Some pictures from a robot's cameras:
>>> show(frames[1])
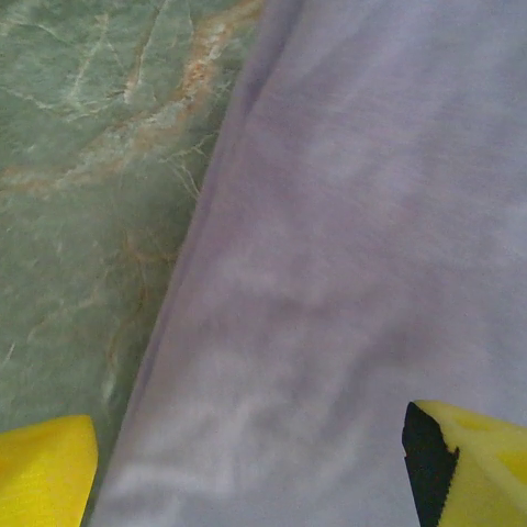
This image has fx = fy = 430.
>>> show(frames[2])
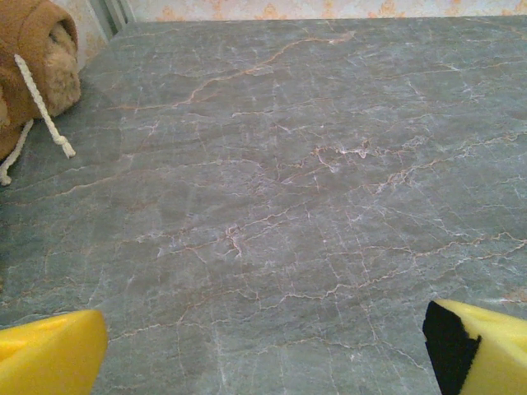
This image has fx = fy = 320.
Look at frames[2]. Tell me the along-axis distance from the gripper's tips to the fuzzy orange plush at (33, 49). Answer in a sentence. Along the gripper's pointing direction, the fuzzy orange plush at (33, 49) lies ahead of the fingertips by 8 inches.
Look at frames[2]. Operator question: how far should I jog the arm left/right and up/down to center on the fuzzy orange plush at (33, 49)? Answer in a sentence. To point right at the fuzzy orange plush at (33, 49), I need to shift 7 inches left and 3 inches up.
